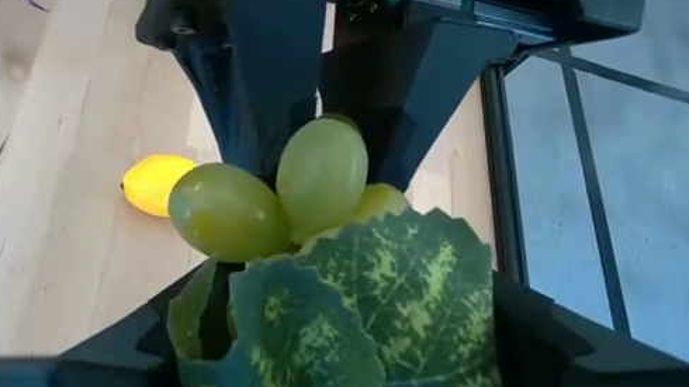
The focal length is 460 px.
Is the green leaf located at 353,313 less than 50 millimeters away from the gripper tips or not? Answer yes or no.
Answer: yes
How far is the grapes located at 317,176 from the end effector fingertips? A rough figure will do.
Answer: 0.03 meters in a straight line.
